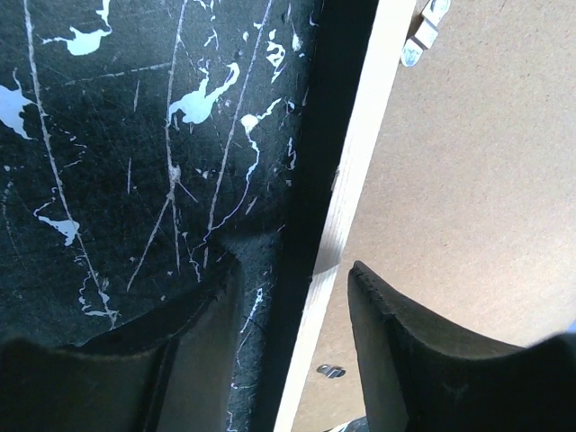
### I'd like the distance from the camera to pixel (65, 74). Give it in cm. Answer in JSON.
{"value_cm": 8.2}

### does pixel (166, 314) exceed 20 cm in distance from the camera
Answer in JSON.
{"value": false}

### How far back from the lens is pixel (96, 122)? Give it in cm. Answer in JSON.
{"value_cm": 9.2}

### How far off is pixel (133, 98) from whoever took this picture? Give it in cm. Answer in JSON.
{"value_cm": 9.3}

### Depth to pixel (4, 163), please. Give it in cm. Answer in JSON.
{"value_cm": 8.5}

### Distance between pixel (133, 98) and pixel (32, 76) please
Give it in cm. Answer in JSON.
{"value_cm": 2.0}

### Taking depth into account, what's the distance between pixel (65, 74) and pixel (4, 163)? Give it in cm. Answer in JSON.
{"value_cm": 2.4}

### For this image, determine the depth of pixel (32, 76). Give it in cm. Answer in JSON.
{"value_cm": 7.9}

